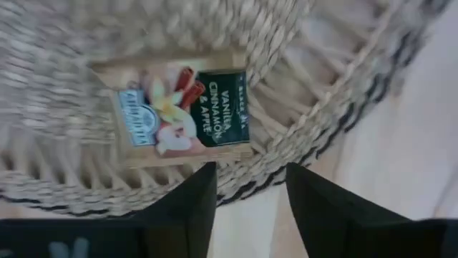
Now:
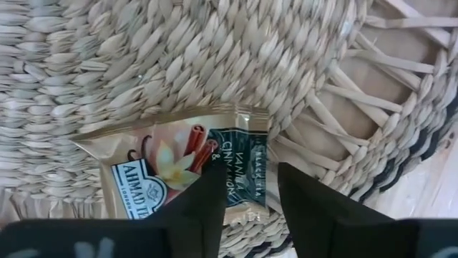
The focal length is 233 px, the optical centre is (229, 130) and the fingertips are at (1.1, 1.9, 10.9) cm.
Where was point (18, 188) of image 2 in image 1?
[44, 130]
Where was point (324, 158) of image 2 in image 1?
[298, 104]
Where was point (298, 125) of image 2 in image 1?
[274, 74]
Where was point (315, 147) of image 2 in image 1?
[290, 94]
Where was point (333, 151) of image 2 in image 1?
[305, 97]
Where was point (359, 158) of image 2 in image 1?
[325, 102]
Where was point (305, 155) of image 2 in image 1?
[282, 101]
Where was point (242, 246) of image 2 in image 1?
[232, 185]
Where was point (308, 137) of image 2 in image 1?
[285, 86]
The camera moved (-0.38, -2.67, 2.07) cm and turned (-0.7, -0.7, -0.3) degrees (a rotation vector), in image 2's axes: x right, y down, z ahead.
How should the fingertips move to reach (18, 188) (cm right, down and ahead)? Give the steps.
Match in image 1: (44, 130)
Lens distortion: small
Corrected for the turn = (44, 130) rotated by (0.7, 0.7, 0.3) degrees = (49, 126)
Disparity in y = 126 - 188 = -62 px
Pixels from centre = 126 - 130 = -4 px
Depth = (focal length * move down - pixels from centre * move ahead) / disparity = (233 * (-2.67) - (-4) * 2.07) / (-62) = (-622.11 - (-8.28)) / (-62) = -613.83 / (-62) = 9.9 cm
Right of the camera = (x - centre x) * depth / focal length = (18 - 229) * 9.9 / 233 = -9.0 cm
Down from the camera = (y - centre y) * depth / focal length = (188 - 130) * 9.9 / 233 = 2.5 cm
Offset = (right, down, depth) - fingertips = (-9.0, 2.5, 9.9) - (1.1, 1.9, 10.9) = (-10.1, 0.6, -1.0) cm
Between the fingers? no
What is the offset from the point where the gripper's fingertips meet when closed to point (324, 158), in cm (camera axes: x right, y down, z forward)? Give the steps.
Match in image 1: (298, 104)
Lens distortion: small
Corrected for the turn = (298, 104) rotated by (0.7, 0.7, 0.3) degrees = (301, 101)
Disparity in y = 101 - 158 = -57 px
Pixels from centre = 101 - 130 = -29 px
Depth = (focal length * move down - pixels from centre * move ahead) / disparity = (233 * (-2.67) - (-29) * 2.07) / (-57) = (-622.11 - (-60.03)) / (-57) = -562.08 / (-57) = 9.9 cm
Right of the camera = (x - centre x) * depth / focal length = (324 - 229) * 9.9 / 233 = 4.0 cm
Down from the camera = (y - centre y) * depth / focal length = (158 - 130) * 9.9 / 233 = 1.2 cm
Offset = (right, down, depth) - fingertips = (4.0, 1.2, 9.9) - (1.1, 1.9, 10.9) = (2.9, -0.7, -1.0) cm
Between the fingers? maybe
